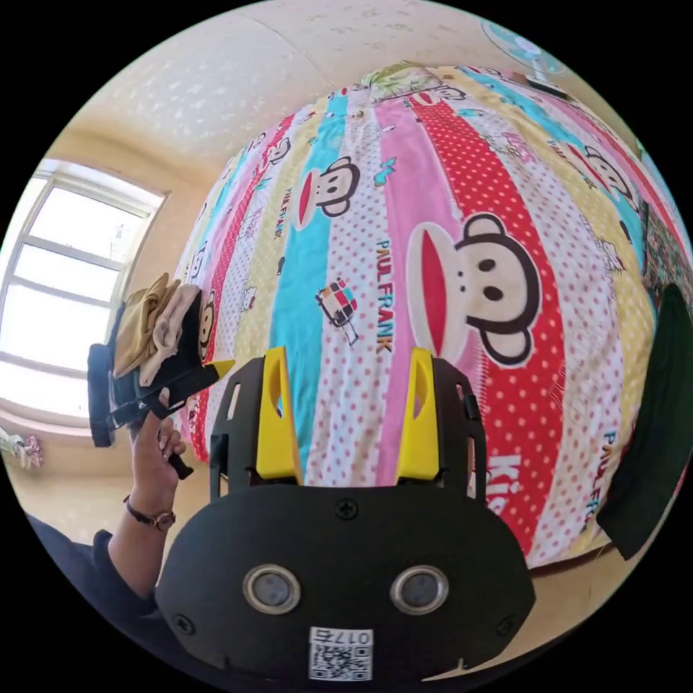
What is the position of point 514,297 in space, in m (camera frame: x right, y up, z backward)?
(0.169, 0.059, -0.158)

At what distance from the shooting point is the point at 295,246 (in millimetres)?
320

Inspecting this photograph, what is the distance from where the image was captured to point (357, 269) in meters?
0.257

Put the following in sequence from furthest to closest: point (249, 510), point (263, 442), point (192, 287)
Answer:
1. point (192, 287)
2. point (263, 442)
3. point (249, 510)

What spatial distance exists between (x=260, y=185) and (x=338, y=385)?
0.615 metres

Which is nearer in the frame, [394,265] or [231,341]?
[394,265]

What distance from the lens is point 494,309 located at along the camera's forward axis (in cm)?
16.8

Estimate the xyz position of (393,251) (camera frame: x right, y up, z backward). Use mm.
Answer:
(58, 132, -234)

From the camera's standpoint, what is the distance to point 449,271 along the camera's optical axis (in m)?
0.195

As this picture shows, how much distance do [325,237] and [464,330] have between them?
9.82 inches

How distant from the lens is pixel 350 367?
242 millimetres

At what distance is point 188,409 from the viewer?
1.433ft

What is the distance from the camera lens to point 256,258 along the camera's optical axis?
368 millimetres

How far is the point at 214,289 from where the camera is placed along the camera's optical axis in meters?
0.447

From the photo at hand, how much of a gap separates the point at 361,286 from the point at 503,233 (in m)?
0.188

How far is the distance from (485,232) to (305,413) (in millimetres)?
317

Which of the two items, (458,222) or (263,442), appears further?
(458,222)
